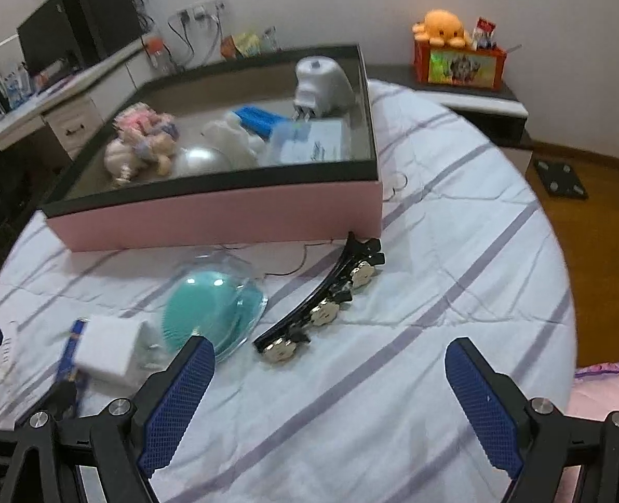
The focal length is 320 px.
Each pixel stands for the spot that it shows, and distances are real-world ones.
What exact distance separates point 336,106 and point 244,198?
168mm

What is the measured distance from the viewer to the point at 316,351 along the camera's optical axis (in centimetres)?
16.0

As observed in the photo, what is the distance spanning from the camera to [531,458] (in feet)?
0.15

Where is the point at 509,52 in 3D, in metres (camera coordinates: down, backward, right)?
(-0.846, -0.956, 0.822)

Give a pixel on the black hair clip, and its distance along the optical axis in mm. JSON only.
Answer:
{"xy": [324, 300], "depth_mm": 169}

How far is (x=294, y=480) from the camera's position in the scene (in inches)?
4.72

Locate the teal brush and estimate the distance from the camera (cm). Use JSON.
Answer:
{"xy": [210, 310], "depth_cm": 16.0}

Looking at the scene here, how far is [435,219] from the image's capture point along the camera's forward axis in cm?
20.2

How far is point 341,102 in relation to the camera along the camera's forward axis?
0.957ft

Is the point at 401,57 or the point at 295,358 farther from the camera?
the point at 401,57

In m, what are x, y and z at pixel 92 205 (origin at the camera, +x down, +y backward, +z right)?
(-0.034, -0.196, -0.162)

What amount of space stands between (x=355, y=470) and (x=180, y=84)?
16.78 inches

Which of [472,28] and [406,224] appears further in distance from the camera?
[472,28]

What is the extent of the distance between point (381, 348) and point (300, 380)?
0.04 metres

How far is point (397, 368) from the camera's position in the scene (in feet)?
0.48

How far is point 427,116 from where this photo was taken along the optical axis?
0.28 meters

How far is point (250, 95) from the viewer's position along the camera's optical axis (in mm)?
354

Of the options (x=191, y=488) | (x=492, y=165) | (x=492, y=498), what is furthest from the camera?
(x=492, y=165)

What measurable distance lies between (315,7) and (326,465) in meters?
1.37

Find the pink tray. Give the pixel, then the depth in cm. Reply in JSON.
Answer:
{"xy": [230, 217], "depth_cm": 19.7}
